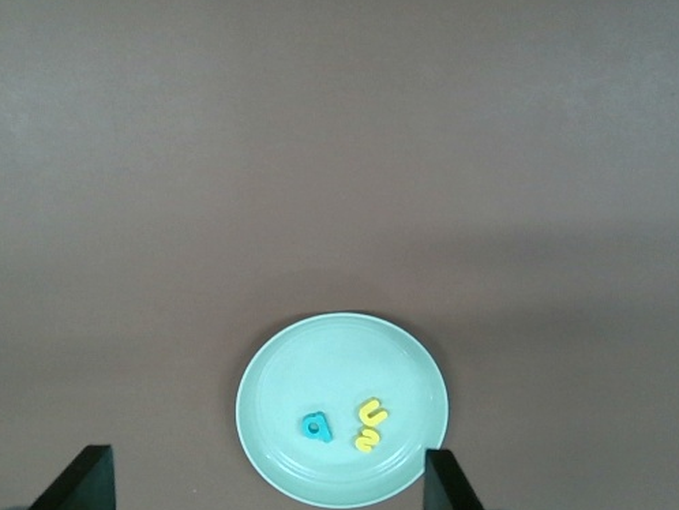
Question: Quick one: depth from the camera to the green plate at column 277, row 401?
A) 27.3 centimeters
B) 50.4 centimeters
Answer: B

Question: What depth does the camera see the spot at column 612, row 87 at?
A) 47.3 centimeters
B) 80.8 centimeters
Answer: A

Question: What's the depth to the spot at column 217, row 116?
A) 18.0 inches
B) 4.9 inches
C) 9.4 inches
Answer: A

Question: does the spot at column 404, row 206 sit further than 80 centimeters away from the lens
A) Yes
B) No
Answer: B

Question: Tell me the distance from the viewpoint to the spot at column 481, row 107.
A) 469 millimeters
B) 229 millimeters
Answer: A

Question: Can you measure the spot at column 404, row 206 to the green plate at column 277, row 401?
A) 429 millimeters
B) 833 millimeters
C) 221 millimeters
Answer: C

